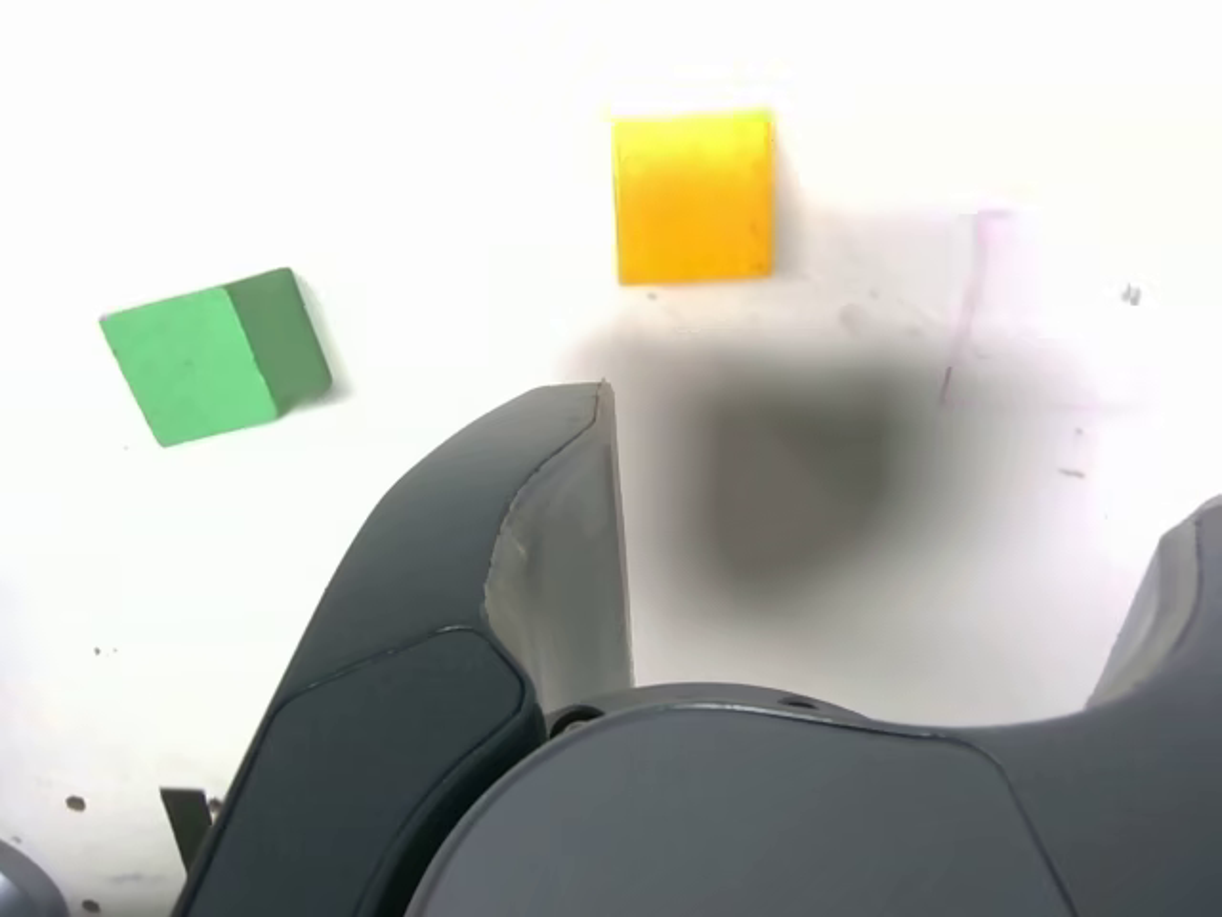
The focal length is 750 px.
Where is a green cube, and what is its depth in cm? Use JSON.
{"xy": [214, 362], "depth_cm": 20.6}
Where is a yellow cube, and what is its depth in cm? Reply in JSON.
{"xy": [694, 176], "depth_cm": 18.3}
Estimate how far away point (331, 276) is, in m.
0.235
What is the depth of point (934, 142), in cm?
21.2
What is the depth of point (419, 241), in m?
0.229
